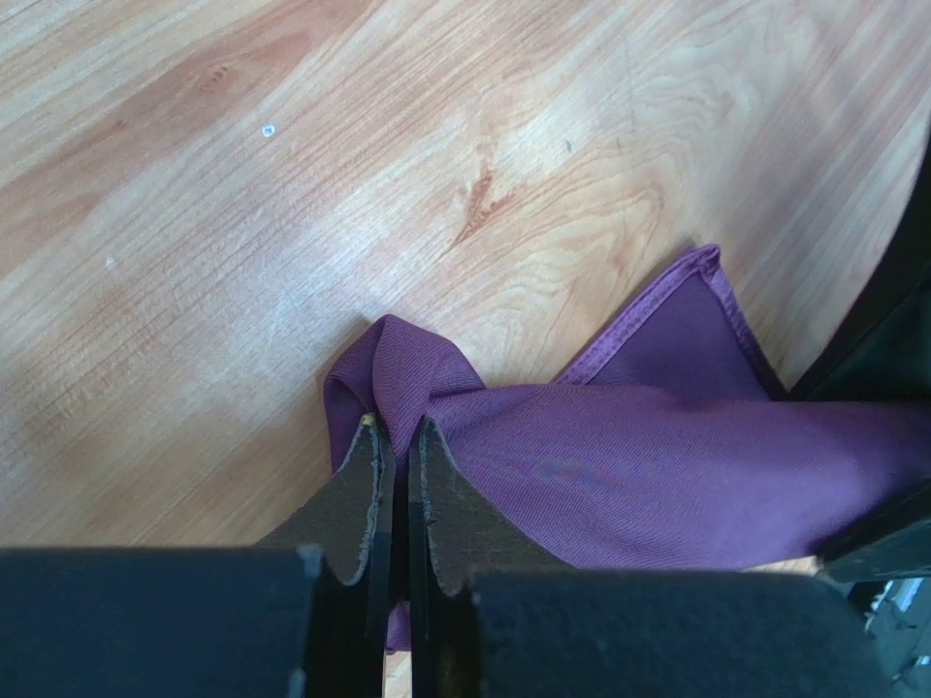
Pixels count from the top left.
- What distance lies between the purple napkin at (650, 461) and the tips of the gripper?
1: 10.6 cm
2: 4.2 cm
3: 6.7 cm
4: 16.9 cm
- 3
